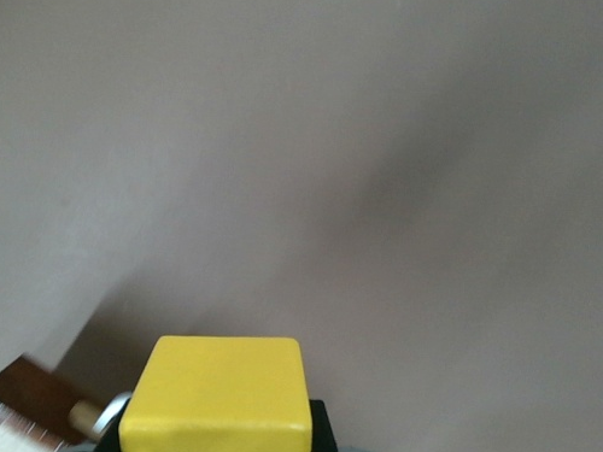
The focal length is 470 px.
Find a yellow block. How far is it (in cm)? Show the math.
Position in the image: (216, 423)
Edges: (121, 439), (310, 439)
Size in the image = 310 − 121 = 189 px
True size ≈ 5.2 cm
Depth = focal length × true size ÷ size in the image = 470 × 5.2 ÷ 189 = 12.9 cm
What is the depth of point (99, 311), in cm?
49.2
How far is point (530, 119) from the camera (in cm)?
47.2
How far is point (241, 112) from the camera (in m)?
0.460
